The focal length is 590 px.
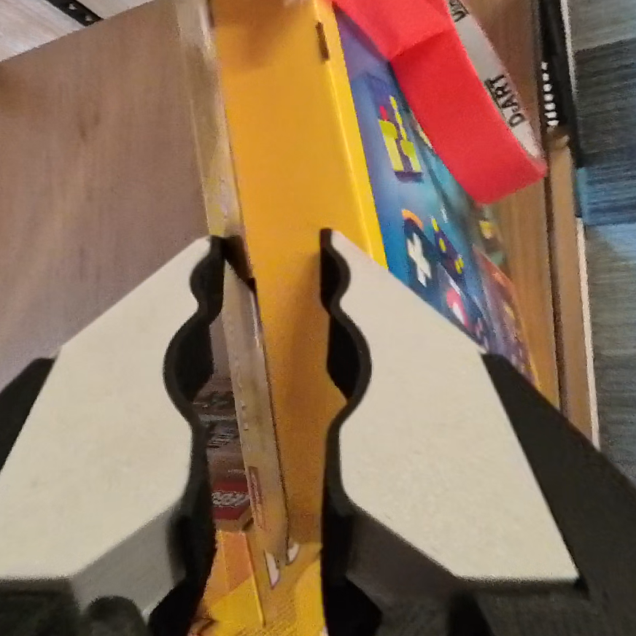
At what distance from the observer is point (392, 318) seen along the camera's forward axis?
4.12 inches

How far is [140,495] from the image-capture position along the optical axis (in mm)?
72

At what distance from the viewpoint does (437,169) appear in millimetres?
234

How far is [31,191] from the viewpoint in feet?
1.973

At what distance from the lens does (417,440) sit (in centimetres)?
8.2

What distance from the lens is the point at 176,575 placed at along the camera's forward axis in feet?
0.243

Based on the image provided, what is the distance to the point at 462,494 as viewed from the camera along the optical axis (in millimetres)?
75

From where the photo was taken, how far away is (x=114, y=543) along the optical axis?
0.218ft
